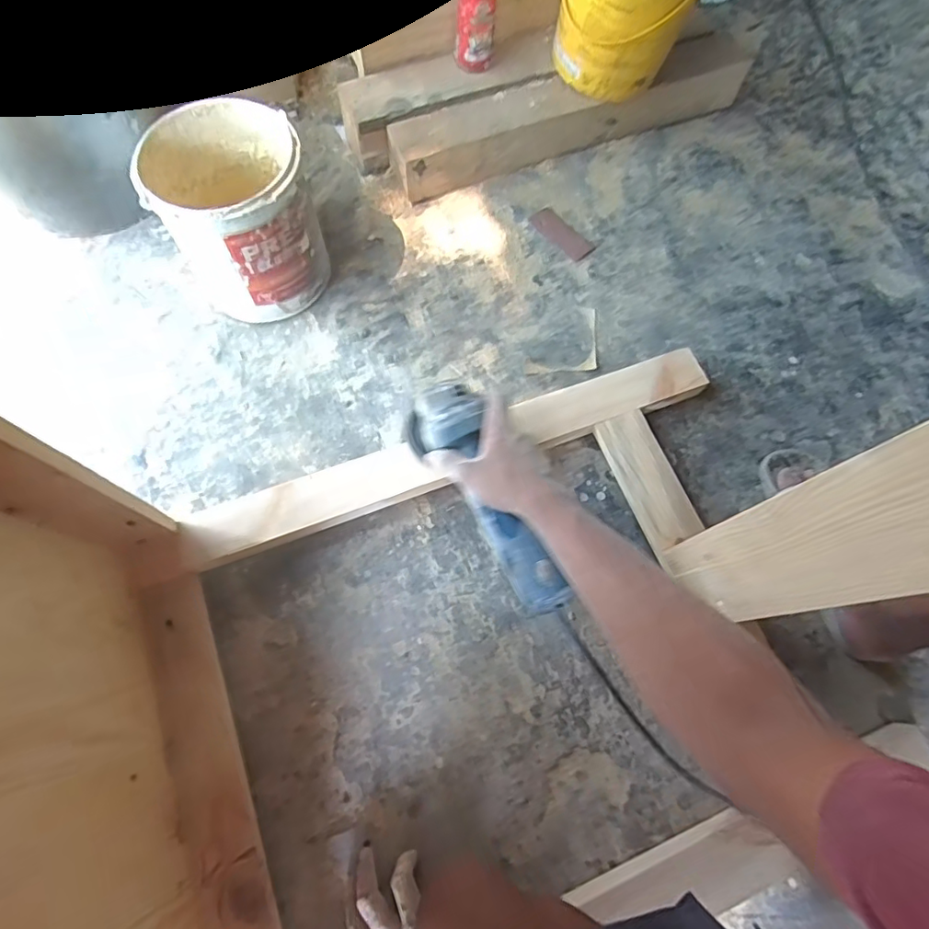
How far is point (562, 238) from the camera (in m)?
0.834
